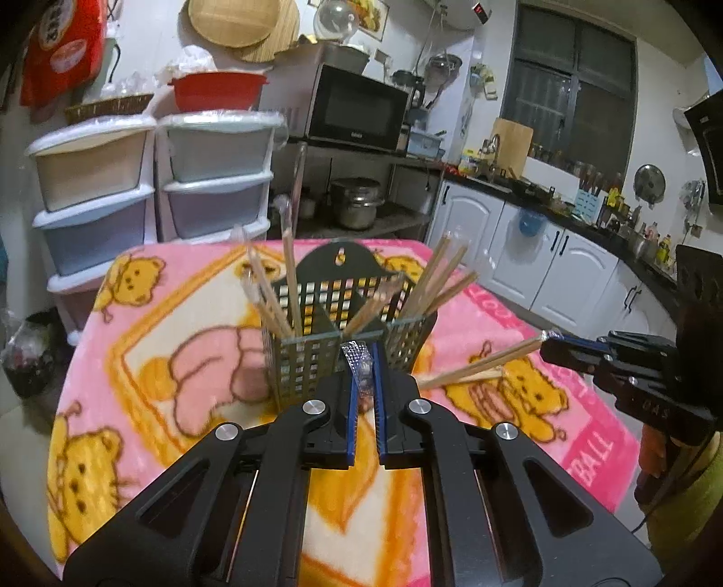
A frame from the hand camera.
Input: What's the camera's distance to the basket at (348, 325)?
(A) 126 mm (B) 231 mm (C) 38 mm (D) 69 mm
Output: (B) 231 mm
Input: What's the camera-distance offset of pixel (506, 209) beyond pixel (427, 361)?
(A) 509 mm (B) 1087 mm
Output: (B) 1087 mm
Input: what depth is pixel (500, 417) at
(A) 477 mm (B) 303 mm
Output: (B) 303 mm
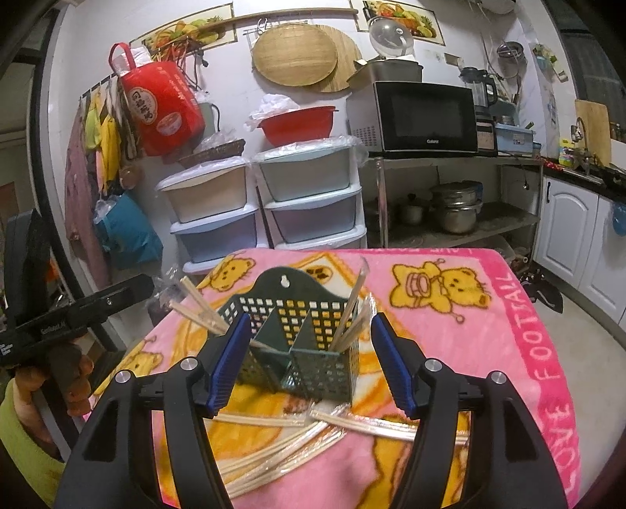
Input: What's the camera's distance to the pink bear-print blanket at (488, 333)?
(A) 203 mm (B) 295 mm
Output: (B) 295 mm
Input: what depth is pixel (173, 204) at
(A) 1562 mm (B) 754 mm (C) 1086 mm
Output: (B) 754 mm
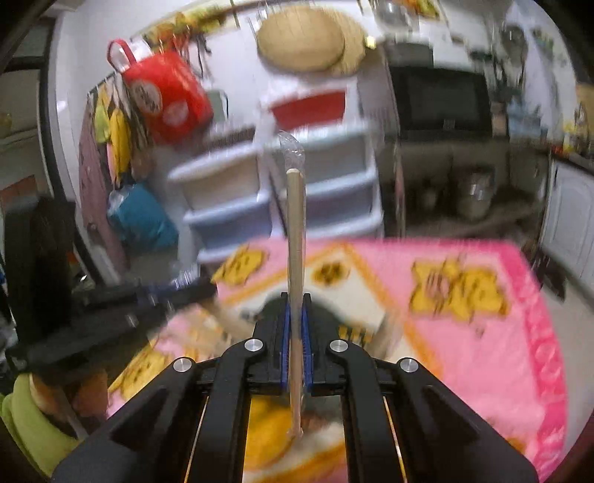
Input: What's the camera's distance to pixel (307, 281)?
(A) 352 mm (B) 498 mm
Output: (B) 498 mm
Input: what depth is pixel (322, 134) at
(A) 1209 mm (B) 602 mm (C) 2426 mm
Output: (B) 602 mm
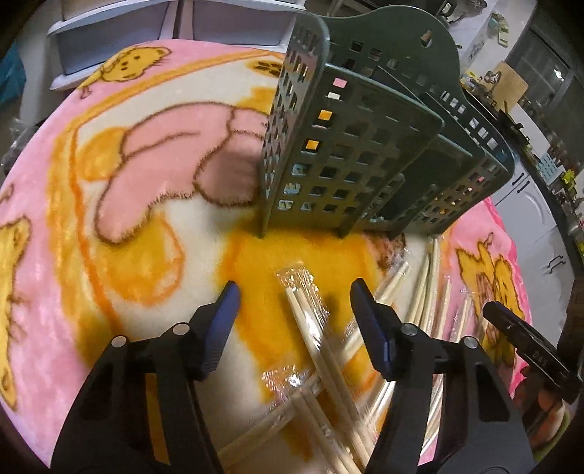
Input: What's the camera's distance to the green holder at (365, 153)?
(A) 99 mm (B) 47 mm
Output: (A) 99 mm
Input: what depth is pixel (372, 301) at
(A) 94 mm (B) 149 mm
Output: (A) 94 mm
